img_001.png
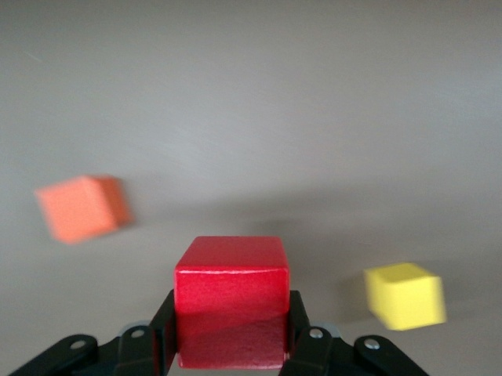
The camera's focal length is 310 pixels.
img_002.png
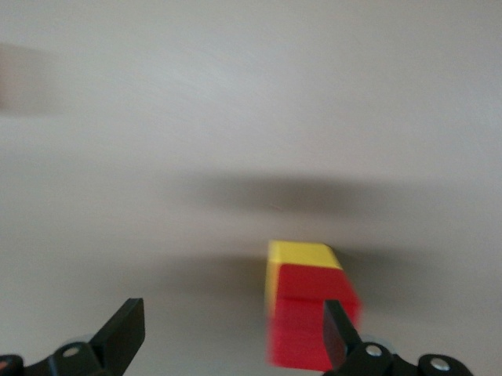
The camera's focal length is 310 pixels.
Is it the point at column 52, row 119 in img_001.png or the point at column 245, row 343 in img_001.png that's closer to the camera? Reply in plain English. The point at column 245, row 343 in img_001.png, it seems.
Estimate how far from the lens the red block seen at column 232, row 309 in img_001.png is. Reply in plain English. Approximately 14.1 cm.
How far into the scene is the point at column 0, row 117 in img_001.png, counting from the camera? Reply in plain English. It's about 31.1 cm away.
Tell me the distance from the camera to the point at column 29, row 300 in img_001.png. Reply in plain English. Around 32.8 cm.
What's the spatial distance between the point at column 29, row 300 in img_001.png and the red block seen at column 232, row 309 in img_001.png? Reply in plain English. 30.6 cm or so.
